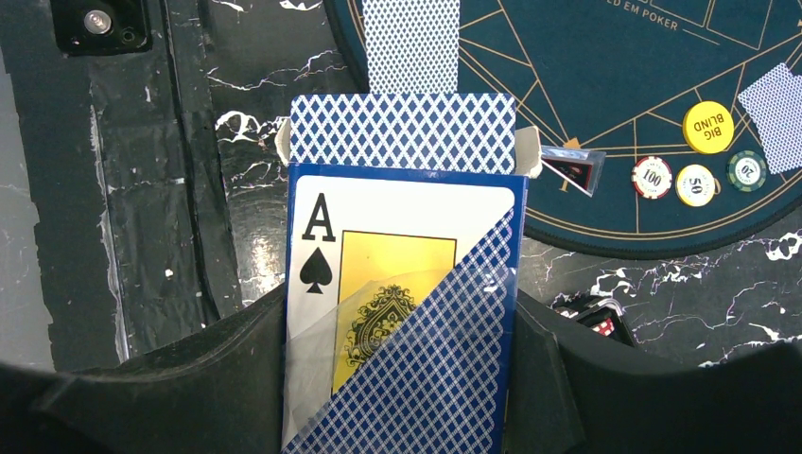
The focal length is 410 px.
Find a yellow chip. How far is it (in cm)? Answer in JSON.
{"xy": [708, 127], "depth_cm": 38.7}
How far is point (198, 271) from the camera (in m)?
0.344
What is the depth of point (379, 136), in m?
0.113
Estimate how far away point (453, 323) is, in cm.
10.7
